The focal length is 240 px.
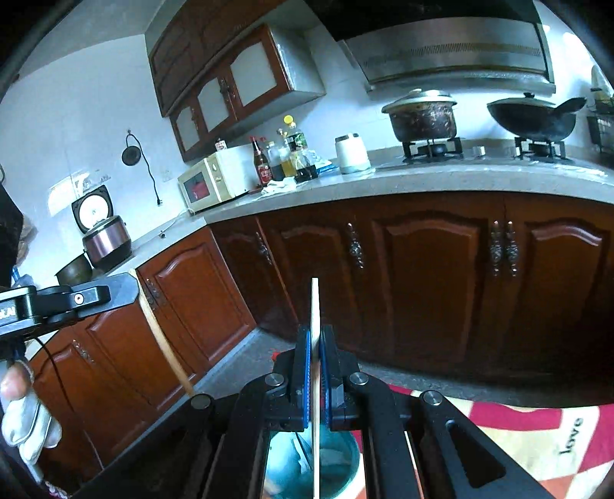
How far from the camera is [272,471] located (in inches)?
8.07

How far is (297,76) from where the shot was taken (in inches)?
30.32

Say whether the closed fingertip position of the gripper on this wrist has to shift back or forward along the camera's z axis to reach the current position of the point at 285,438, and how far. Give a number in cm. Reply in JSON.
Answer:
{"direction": "forward", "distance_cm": 11.2}

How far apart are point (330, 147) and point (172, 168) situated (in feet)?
3.675

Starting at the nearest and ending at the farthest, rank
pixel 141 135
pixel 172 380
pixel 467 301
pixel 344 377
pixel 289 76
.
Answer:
1. pixel 344 377
2. pixel 467 301
3. pixel 289 76
4. pixel 172 380
5. pixel 141 135

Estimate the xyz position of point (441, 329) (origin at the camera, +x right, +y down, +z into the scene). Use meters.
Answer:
(0.424, 0.183, 0.661)

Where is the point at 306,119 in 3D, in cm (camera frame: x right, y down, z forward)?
(-1.6, -82.8, 109.1)

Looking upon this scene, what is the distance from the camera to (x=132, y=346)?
818mm

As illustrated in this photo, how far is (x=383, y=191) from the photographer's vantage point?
529 millimetres

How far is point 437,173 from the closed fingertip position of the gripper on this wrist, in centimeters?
47.8

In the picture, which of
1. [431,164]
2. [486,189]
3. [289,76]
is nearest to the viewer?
[486,189]

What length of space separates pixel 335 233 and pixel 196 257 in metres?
0.729

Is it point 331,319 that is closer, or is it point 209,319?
point 331,319

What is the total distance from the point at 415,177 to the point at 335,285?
1.556ft

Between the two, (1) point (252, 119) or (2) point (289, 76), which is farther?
(1) point (252, 119)

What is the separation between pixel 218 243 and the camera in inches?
44.72

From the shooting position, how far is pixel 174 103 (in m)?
1.087

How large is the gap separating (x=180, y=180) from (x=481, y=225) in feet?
5.399

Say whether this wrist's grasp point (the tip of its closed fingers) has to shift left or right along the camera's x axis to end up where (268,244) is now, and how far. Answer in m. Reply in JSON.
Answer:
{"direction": "left", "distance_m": 0.162}

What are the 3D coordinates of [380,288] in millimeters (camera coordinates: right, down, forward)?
(224, 49, 723)

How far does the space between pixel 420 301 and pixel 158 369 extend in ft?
3.832

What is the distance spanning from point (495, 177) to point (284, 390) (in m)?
0.537

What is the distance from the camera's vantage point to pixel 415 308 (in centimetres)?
68.4

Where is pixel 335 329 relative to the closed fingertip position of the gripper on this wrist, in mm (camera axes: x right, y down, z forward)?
(108, 202, 849)

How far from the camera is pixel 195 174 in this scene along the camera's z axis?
1.228m

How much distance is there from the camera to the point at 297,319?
1.097 meters

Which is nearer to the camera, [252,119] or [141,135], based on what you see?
[252,119]
